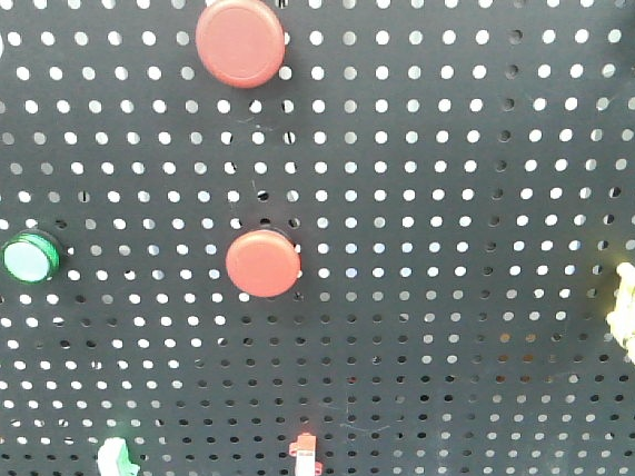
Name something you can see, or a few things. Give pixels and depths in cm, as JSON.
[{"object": "yellow plastic valve handle", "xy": [634, 323], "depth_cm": 30.0}, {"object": "black perforated pegboard panel", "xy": [462, 189], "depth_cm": 29.4}, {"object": "green round push button", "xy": [27, 257], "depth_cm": 29.4}]
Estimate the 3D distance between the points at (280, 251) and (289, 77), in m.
0.087
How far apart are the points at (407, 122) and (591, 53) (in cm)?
9.4
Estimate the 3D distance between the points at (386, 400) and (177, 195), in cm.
18.4
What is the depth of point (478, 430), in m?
0.372
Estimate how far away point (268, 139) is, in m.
0.281
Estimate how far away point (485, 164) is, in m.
0.289
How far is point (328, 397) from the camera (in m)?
0.357
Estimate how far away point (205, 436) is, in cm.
36.9
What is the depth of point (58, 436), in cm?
36.9
